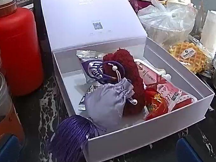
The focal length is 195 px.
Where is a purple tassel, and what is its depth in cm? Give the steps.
Position in the image: (70, 140)
Edges: (55, 131), (82, 149)
Apparent span = sqrt((82 - 55)^2 + (149 - 131)^2) = 32 px
Actual span: about 3.7 cm
Distance from the camera = focal length * actual span / apparent span = 195 * 3.7 / 32 = 22.5 cm
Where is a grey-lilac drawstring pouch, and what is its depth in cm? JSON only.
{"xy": [108, 101], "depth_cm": 25.8}
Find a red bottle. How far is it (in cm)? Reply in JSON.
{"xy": [16, 48], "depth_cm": 30.1}
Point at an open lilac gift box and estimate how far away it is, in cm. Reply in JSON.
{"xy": [148, 131], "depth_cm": 25.3}
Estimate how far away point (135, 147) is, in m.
0.267
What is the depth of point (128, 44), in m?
0.431
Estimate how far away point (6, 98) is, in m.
0.223
